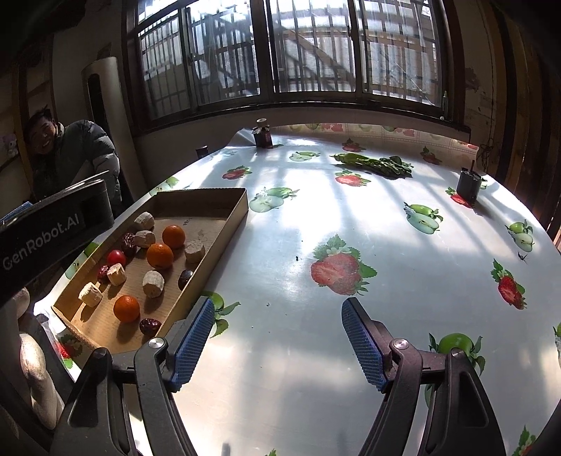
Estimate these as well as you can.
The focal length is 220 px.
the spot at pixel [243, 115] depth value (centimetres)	125
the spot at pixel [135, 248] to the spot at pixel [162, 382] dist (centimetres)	29
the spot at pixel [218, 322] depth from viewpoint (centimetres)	19
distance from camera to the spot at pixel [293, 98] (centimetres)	121
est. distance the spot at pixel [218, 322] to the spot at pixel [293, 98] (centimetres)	147
